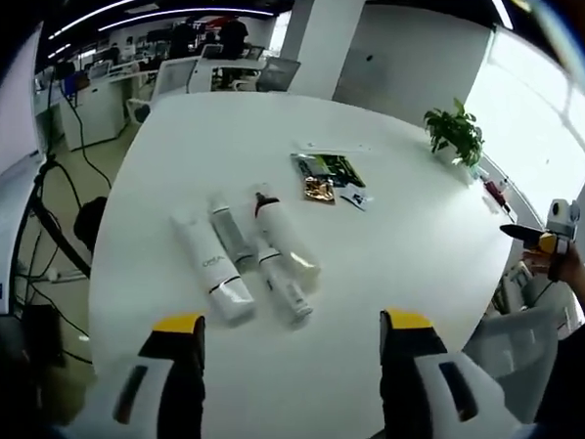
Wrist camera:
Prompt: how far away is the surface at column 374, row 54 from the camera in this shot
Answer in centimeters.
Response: Somewhere near 231.1 cm.

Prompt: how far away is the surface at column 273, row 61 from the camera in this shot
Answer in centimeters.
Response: Somewhere near 174.3 cm.

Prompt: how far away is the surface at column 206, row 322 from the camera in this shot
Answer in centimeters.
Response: Somewhere near 20.1 cm.

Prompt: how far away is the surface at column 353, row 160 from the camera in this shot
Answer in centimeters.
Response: Somewhere near 53.7 cm.

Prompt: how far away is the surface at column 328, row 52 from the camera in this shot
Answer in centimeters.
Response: Somewhere near 211.1 cm.

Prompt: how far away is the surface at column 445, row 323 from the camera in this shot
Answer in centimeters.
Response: Somewhere near 24.9 cm.

